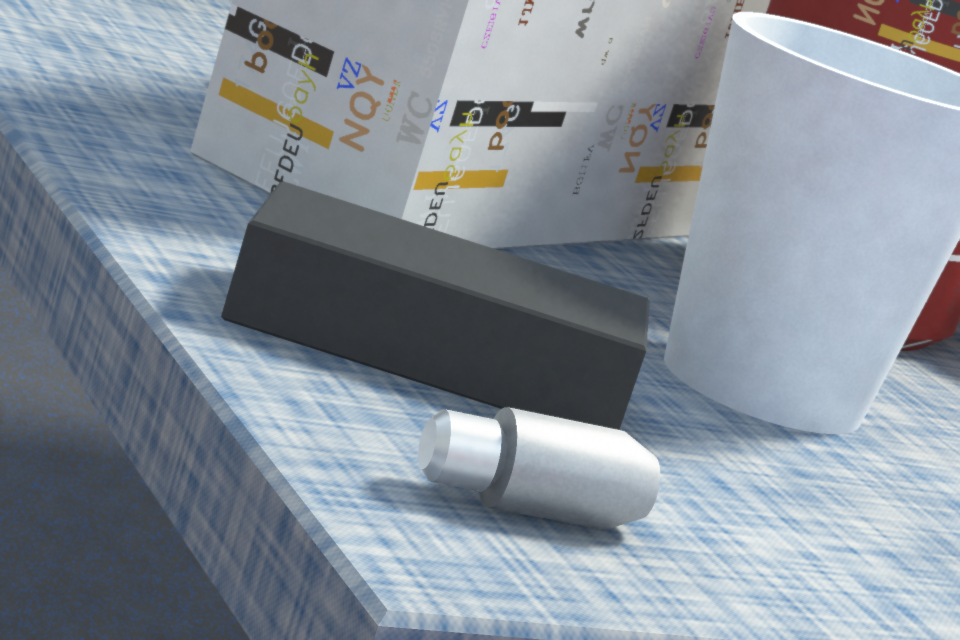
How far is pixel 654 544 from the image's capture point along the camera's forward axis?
469 mm

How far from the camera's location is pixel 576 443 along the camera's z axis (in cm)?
45.6

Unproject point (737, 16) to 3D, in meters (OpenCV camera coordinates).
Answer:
(0.060, -0.070, 0.573)

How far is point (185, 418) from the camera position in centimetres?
48.3

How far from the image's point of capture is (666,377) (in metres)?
0.58

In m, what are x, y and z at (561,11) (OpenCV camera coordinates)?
(0.020, -0.077, 0.617)

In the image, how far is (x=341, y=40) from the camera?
606mm

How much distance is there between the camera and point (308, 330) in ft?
1.69

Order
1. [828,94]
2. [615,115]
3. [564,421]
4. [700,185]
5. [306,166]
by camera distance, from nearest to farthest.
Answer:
[564,421], [828,94], [700,185], [306,166], [615,115]

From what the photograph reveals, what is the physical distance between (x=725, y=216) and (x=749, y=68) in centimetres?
3.4

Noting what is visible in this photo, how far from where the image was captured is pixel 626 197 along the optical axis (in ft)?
2.24

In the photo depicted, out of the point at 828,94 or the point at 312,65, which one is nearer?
the point at 828,94

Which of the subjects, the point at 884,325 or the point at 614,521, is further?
the point at 884,325

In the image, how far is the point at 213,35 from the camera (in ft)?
2.58

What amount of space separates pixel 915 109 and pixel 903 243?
0.03 m

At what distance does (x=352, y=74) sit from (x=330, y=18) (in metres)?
0.01

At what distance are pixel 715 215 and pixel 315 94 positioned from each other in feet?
0.36
